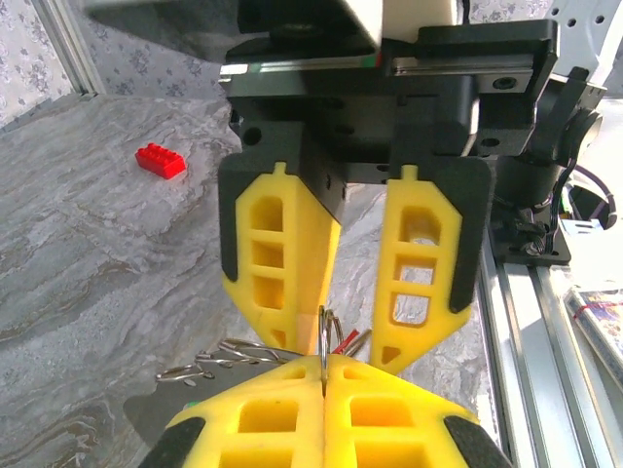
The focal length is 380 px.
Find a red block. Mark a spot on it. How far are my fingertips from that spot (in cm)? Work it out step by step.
Where the fingertips would meet: at (321, 378), depth: about 9.3 cm
Red block: at (154, 158), depth: about 49.6 cm
Forward = object depth - fingertip depth = 49.6 - 9.3 = 40.3 cm
Right of the fingertips: about -21.2 cm
Down from the fingertips: about -13.4 cm
Total distance = sqrt(forward^2 + right^2 + down^2) = sqrt(40.3^2 + (-21.2)^2 + (-13.4)^2) = 47.5 cm
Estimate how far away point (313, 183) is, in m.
0.123
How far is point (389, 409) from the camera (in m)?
0.072
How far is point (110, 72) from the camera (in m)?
0.772
